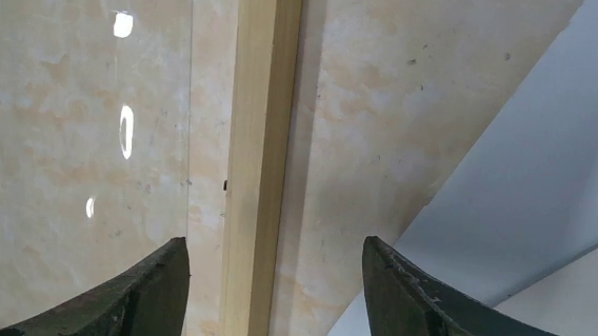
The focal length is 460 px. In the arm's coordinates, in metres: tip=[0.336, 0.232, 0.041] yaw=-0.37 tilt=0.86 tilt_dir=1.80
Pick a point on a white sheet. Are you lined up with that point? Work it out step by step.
White sheet: pixel (579, 88)
Where the gripper would land if lowered vertically: (315, 228)
Error right in the image ≈ 0.080 m
Error up in the image ≈ 0.051 m
Image right, in the arm's axes = (cos(yaw), sin(yaw)) = (cos(-0.37), sin(-0.37)) = (0.932, -0.362)
Image up, in the arm's axes = (-sin(yaw), cos(yaw)) = (0.362, 0.932)
Move = error right · image right + error up · image up = 0.080 · (0.932, -0.362) + 0.051 · (0.362, 0.932) = (0.093, 0.019) m
Target = tip + move = (0.336, 0.232) + (0.093, 0.019) = (0.429, 0.251) m
Length of the move = √(0.093² + 0.019²) = 0.095 m
Lined up (within 0.02 m)? 0.095 ≥ 0.02, so no
